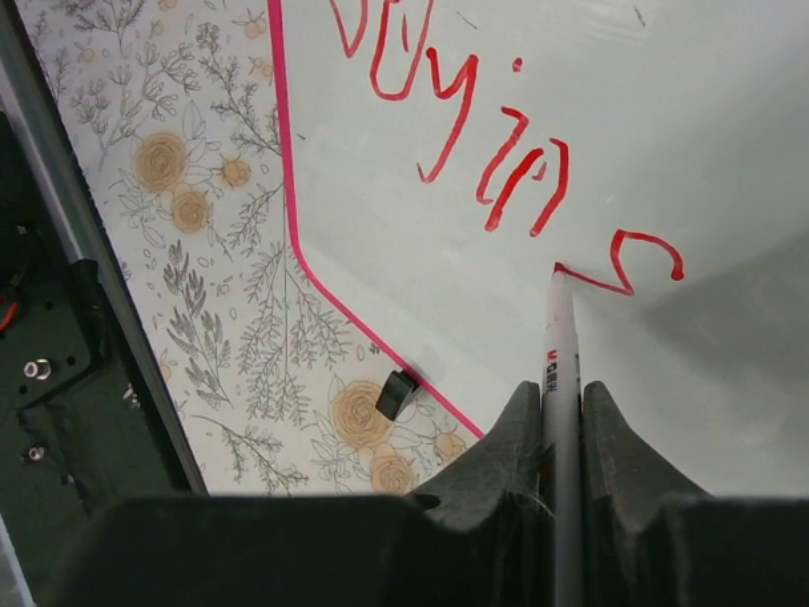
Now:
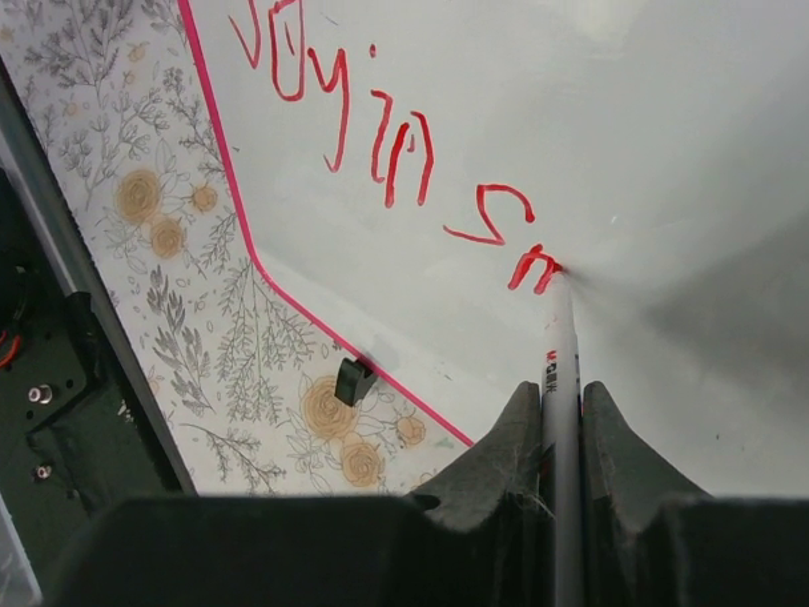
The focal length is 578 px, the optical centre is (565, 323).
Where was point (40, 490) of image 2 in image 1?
[31, 472]
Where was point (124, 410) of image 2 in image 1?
[130, 394]
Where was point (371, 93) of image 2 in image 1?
[502, 110]
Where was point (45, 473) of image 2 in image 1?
[38, 454]
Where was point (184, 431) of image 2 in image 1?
[196, 424]
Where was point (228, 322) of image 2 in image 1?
[253, 311]
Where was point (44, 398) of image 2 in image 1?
[41, 374]
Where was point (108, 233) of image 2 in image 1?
[123, 199]
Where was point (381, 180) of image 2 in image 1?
[486, 201]
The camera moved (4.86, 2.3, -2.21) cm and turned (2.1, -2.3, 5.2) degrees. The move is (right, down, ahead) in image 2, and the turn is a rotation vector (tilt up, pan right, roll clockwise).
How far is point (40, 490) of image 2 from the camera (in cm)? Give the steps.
Match in image 1: (31, 472)
Lens distortion: small
Corrected for the turn = (31, 472) rotated by (-2.1, 2.3, -5.2) degrees = (83, 535)
Shift in y = 535 - 490 = 45 px
Pixels from centre = 535 - 323 = 212 px
Depth = (focal length * move down - pixels from centre * move ahead) / shift = (578 * 2.3 - 212 * (-2.21)) / 45 = (1329.4 - (-468.52)) / 45 = 1797.92 / 45 = 40.0 cm
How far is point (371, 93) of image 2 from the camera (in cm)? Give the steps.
Match in image 1: (502, 110)
Lens distortion: small
Corrected for the turn = (502, 110) rotated by (-2.1, 2.3, -5.2) degrees = (508, 140)
Shift in x = 508 - 371 = 137 px
Pixels from centre = 508 - 565 = -57 px
Depth = (focal length * move right - pixels from centre * move ahead) / shift = (578 * 4.86 - (-57) * (-2.21)) / 137 = (2809.08 - 125.97) / 137 = 2683.11 / 137 = 19.6 cm
